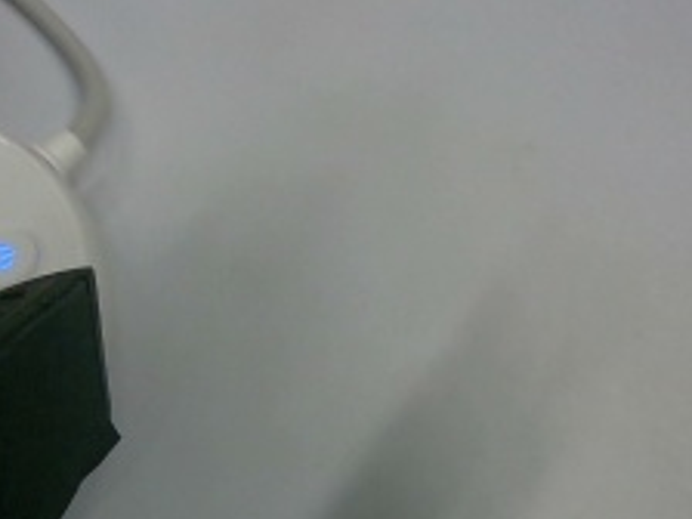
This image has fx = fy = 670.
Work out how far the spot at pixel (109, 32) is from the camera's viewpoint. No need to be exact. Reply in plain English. Measured from the camera, the spot at pixel (109, 32) is 23 cm away.
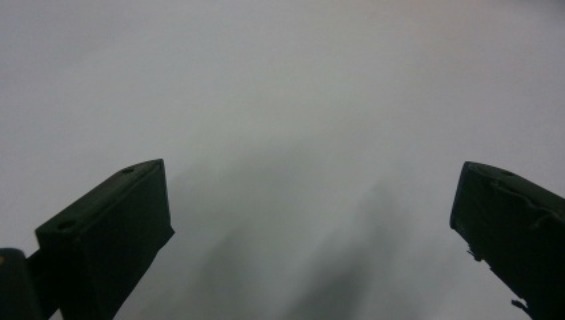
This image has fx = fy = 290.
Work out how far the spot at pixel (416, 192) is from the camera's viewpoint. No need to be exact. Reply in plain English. Measured from the camera, the spot at pixel (416, 192) is 15 cm away.
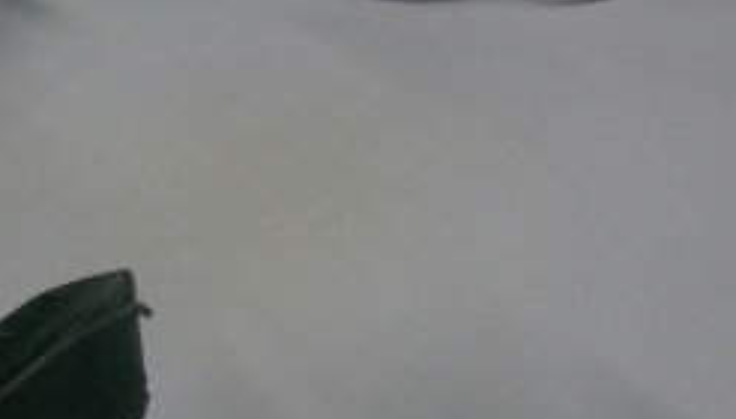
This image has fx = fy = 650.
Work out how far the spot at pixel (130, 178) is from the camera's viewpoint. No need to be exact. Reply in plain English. Measured from the camera, the spot at pixel (130, 178) is 24 cm away.
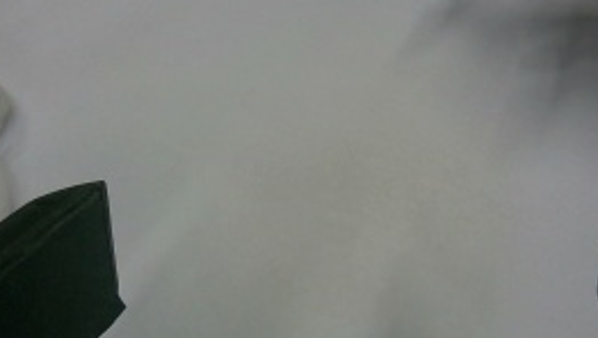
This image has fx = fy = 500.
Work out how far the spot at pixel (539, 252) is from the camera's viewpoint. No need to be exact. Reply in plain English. Measured from the camera, the spot at pixel (539, 252) is 22 cm away.
